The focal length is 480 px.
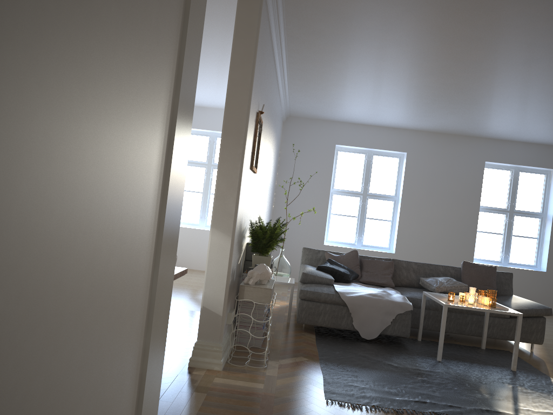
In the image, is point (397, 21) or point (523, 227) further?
point (523, 227)

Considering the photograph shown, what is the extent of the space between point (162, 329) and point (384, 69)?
4648mm

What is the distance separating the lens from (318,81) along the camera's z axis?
5.90 meters

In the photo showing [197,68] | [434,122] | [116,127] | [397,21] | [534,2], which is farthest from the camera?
[434,122]

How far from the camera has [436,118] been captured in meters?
7.06

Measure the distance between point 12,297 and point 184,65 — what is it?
69 centimetres

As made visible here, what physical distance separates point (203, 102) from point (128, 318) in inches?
287

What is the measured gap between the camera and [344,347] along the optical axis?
4.25 m

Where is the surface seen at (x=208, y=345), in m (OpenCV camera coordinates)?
(-0.47, 0.89, 3.29)

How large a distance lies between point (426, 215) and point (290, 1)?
520 cm

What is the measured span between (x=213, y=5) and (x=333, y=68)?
1.75 meters

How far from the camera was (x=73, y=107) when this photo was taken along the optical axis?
0.60 metres

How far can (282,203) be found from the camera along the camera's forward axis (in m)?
8.16

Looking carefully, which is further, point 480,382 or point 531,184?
point 531,184

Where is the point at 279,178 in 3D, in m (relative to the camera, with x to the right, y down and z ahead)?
(0.05, -0.63, 8.16)

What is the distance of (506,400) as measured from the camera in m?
3.34

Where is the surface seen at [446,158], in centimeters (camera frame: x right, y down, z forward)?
(286, -96, 805)

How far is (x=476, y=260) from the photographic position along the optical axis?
822cm

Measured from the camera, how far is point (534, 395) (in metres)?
3.52

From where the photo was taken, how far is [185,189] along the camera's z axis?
8492mm

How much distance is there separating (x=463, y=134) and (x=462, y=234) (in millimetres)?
1669

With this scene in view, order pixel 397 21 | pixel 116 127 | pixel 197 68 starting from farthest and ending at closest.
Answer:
1. pixel 397 21
2. pixel 197 68
3. pixel 116 127

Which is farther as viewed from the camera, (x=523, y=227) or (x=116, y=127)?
(x=523, y=227)
